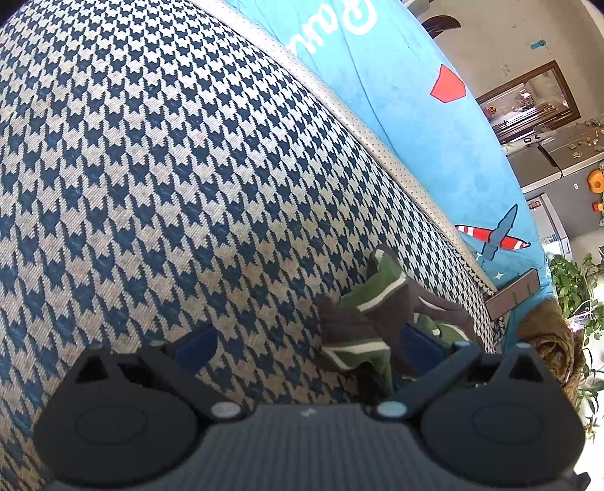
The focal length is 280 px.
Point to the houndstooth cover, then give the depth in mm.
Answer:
[150,189], 165 mm

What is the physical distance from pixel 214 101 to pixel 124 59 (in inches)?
3.96

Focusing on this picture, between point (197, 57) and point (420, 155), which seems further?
point (420, 155)

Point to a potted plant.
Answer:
(573, 287)

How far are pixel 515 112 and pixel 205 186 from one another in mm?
5518

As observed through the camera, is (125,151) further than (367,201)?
No

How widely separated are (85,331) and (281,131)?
236 mm

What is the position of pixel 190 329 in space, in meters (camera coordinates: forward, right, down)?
(0.159, -0.073, 0.042)

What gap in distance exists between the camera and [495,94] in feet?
8.397

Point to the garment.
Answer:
[370, 321]

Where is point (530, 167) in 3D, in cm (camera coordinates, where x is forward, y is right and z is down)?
(151.0, 163.8, -69.2)

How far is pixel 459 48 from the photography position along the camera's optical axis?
92.12 inches

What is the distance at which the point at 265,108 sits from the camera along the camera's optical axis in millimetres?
248

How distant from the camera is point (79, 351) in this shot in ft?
0.356

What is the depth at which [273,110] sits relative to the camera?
255mm

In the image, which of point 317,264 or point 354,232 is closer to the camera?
point 317,264

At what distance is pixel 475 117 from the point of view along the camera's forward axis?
1.099 ft

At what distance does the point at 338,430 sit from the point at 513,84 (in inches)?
163.59

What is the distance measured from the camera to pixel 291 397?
0.188m

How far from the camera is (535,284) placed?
51.7cm
